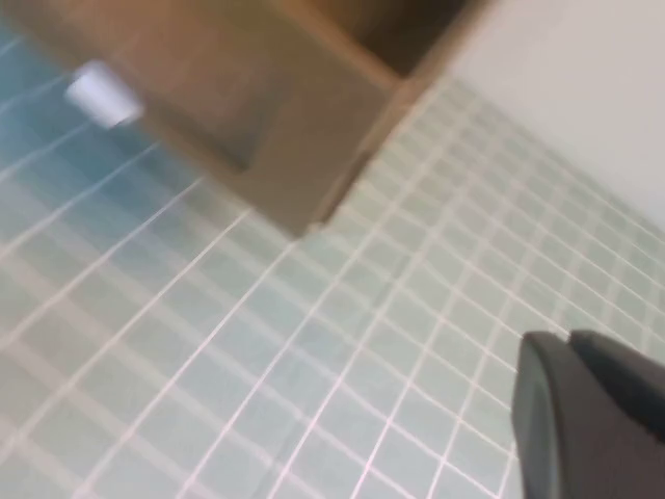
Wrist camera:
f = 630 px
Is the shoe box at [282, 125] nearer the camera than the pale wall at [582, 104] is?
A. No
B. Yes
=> B. Yes
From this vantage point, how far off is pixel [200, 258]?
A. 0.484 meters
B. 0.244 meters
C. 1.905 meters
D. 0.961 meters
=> A. 0.484 meters
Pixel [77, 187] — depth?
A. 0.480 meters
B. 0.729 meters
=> A. 0.480 meters
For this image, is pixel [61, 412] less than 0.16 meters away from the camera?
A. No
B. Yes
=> A. No
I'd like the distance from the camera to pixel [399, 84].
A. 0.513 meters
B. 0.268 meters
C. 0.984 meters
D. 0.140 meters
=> B. 0.268 meters
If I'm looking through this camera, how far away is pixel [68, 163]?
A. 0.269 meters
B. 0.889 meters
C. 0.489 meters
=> C. 0.489 meters
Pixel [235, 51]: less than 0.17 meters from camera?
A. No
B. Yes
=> A. No
